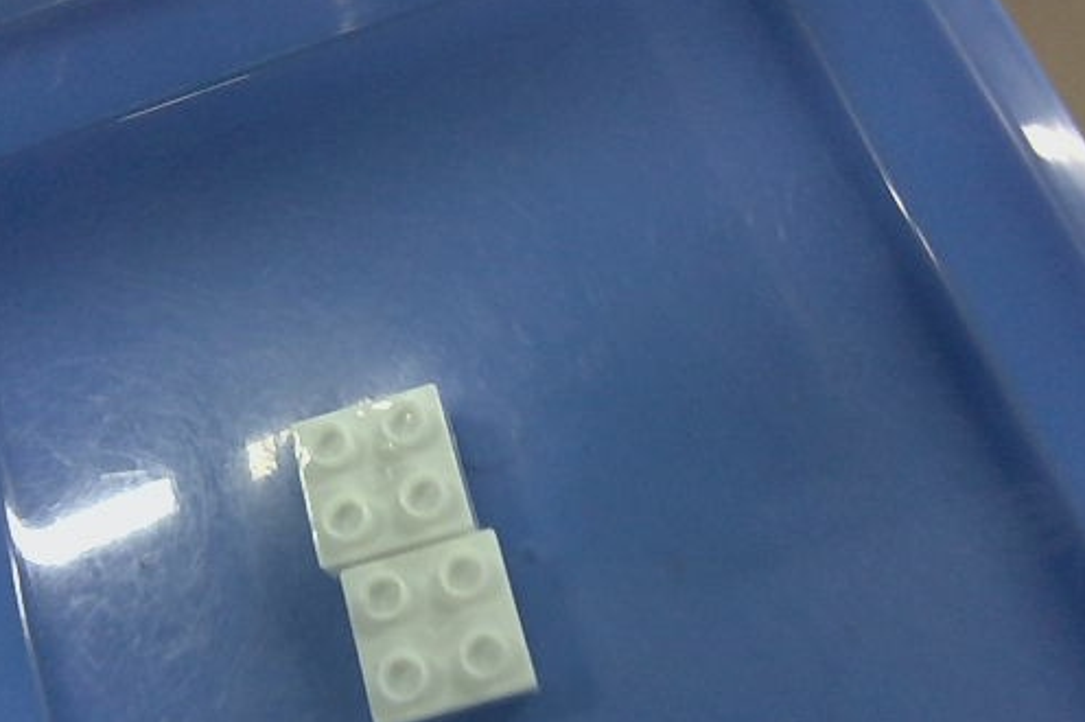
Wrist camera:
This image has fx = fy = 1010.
Query: What's the minimum gripper opening that fits around the block at (436, 622), in mm? Roughly is fine. Say it as you would aloud.
Result: thirty-two millimetres
